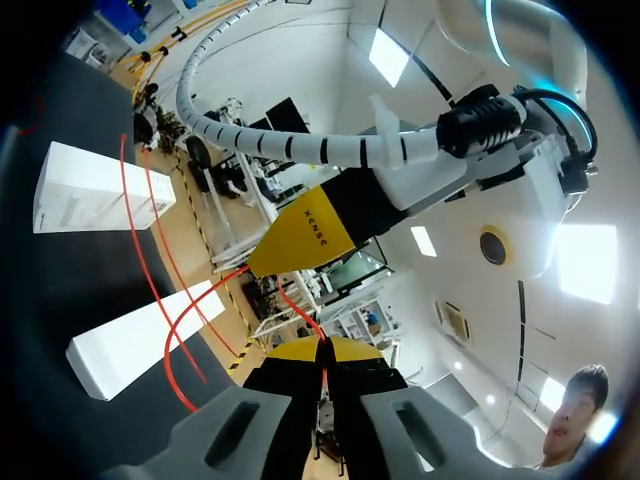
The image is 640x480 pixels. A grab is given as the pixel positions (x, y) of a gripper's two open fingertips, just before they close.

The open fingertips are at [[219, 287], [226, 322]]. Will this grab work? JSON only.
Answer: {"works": false, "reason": "misses"}

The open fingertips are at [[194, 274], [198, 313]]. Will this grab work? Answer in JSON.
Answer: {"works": true}

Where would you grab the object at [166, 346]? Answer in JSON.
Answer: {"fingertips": [[191, 290], [202, 307]]}

